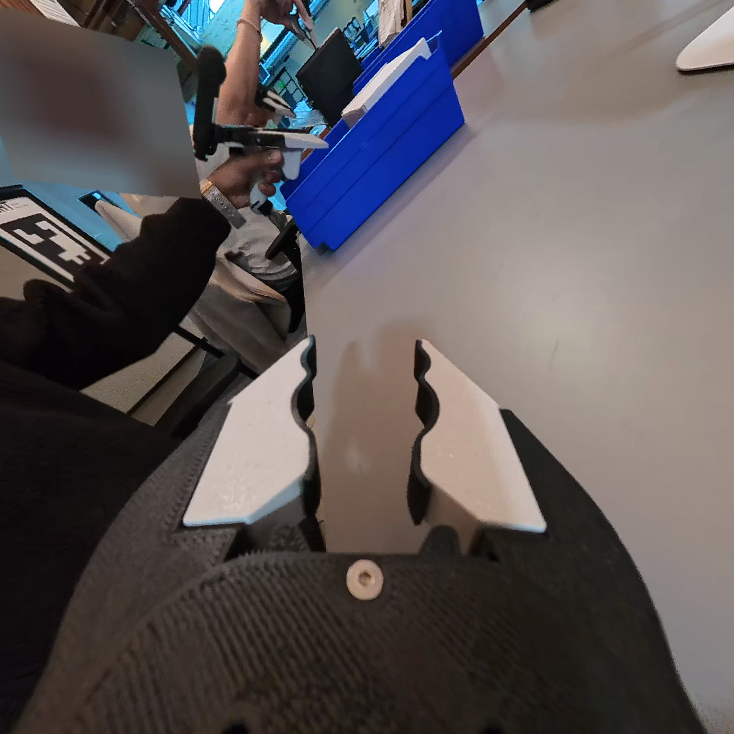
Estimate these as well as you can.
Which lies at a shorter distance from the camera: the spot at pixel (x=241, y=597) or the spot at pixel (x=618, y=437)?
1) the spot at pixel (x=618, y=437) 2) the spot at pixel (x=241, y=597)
2
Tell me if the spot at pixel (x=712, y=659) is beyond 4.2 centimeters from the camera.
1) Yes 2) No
1
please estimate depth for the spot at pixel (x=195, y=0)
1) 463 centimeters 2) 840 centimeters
1
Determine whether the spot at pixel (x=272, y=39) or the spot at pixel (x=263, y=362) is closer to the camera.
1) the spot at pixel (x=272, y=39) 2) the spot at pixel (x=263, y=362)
2
